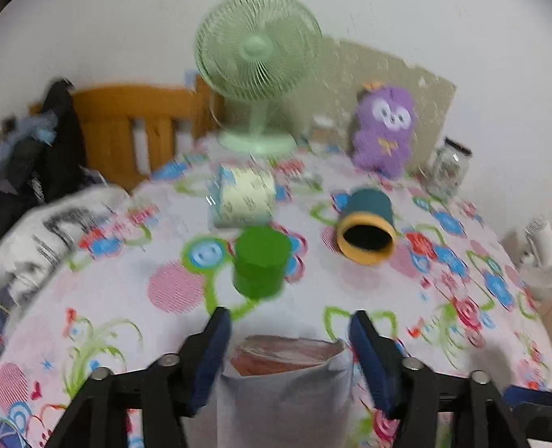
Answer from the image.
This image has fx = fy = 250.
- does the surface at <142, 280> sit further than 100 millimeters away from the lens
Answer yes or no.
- yes
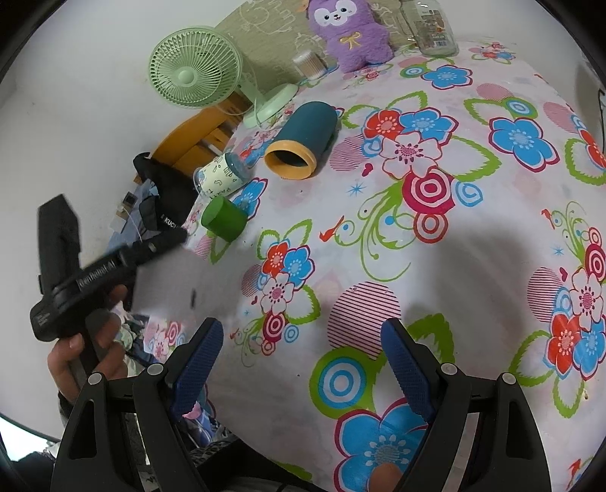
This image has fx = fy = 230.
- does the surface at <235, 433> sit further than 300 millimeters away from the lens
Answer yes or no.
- no
